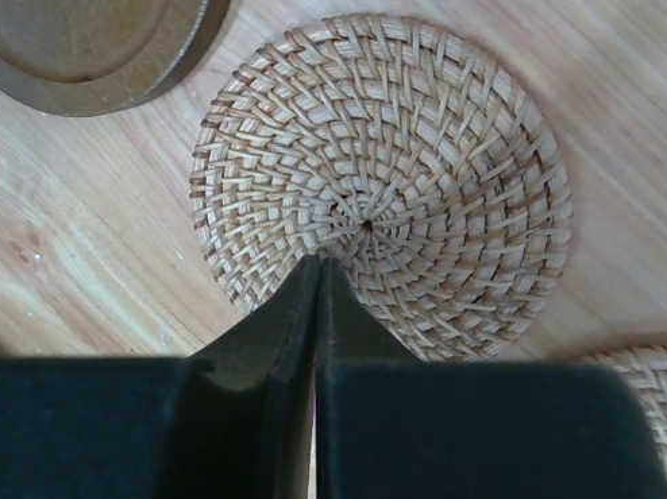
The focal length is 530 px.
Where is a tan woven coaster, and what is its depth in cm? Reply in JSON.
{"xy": [371, 140], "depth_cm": 13.7}
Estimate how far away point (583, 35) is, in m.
0.118
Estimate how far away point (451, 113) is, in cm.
12.9
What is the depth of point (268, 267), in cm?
15.8
